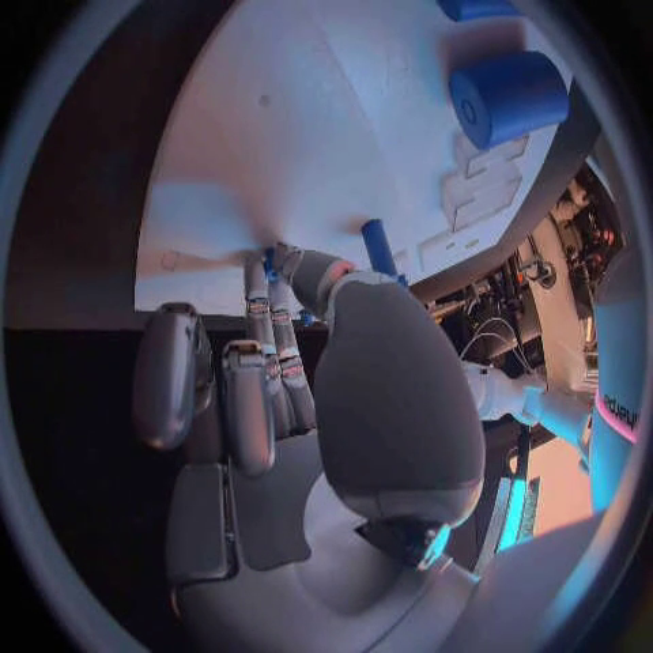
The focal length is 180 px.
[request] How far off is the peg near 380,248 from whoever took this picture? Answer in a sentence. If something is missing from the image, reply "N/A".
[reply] The distance between the lens and the peg near 380,248 is 4.4 in.
